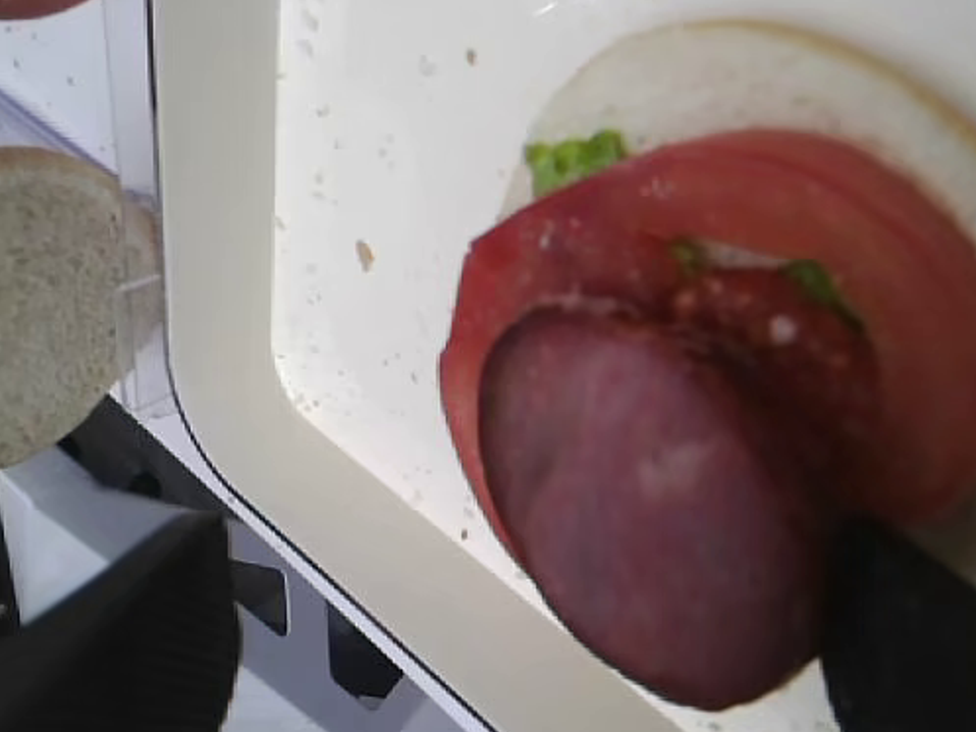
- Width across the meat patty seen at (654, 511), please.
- 6 centimetres
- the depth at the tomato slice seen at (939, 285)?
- 11 centimetres
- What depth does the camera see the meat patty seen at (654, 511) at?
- 12 centimetres
